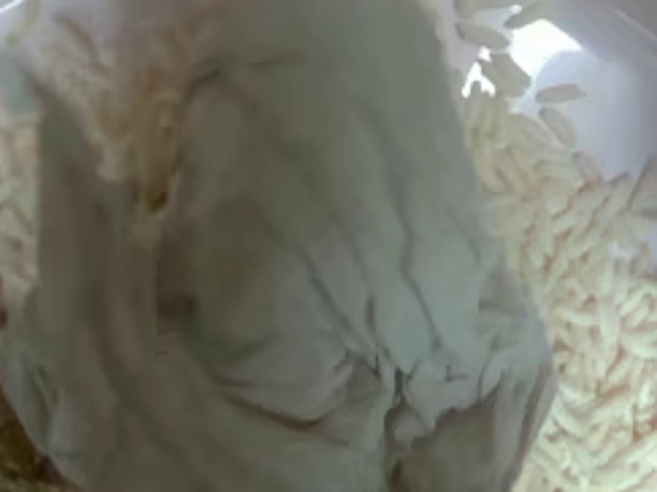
Question: How distant is pixel (398, 279) from pixel (512, 417)? I need it in centimetres. Round it. Don't use digits.
Answer: two centimetres

Question: Say the depth of pixel (112, 85). I need it in centimetres. Round it. Don't use digits.
Answer: eleven centimetres

Question: I want to know how far pixel (114, 166) is from the camera. I need it in centimetres. Round it. Don't use digits.
Answer: eleven centimetres

Question: What's the length of the vector from pixel (112, 85) to pixel (28, 425)? I need it in centimetres. Round it. Don't use digits.
Answer: four centimetres

Question: For this image, determine the depth of pixel (512, 417). I need it in centimetres. Round it. Don't use digits.
Answer: nine centimetres

